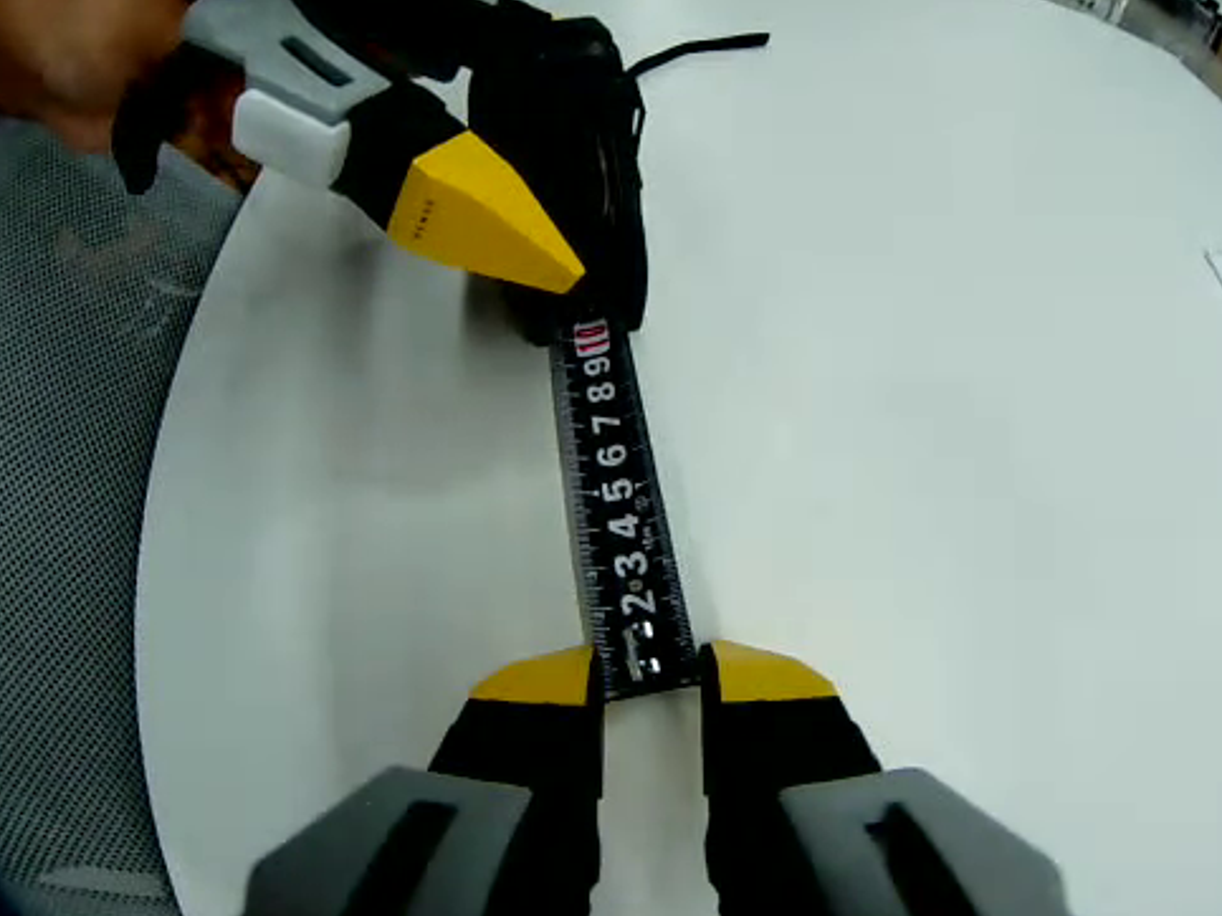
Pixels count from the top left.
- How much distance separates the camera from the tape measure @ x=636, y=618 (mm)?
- About 114 millimeters.
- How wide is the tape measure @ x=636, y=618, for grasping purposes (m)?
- About 0.023 meters.
